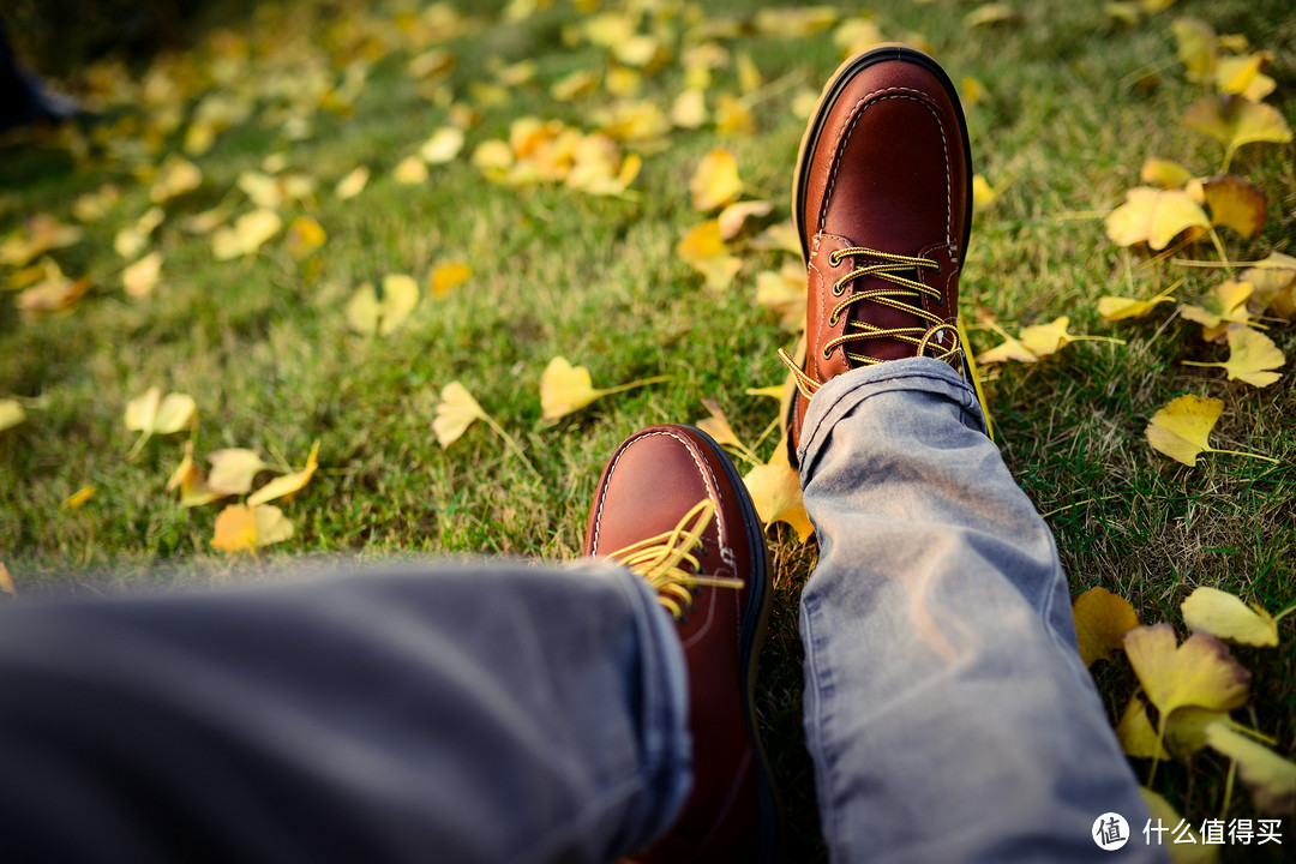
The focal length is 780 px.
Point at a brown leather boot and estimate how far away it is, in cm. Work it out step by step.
Location: (880, 221)
Opposite edges: (795, 461), (904, 49)
Apparent span = sqrt((904 - 795)**2 + (461 - 49)**2) = 426 px
Real span ~ 25.8 cm
Depth = focal length * real span / apparent span = 780 * 25.8 / 426 = 47.2 cm
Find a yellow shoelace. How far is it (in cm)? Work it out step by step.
Location: (888, 299)
Opposite edges: (783, 361), (939, 268)
Apparent span = sqrt((939 - 783)**2 + (361 - 268)**2) = 182 px
Real span ~ 10.4 cm
Depth = focal length * real span / apparent span = 780 * 10.4 / 182 = 44.6 cm
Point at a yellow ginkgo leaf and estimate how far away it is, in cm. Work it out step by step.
Location: (574, 389)
Opposite edges: (540, 393), (665, 378)
Apparent span = sqrt((665 - 540)**2 + (393 - 378)**2) = 126 px
Real span ~ 7.8 cm
Depth = focal length * real span / apparent span = 780 * 7.8 / 126 = 48.3 cm
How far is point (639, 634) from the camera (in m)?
0.292
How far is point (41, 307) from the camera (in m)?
0.701
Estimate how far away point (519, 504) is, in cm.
47.1
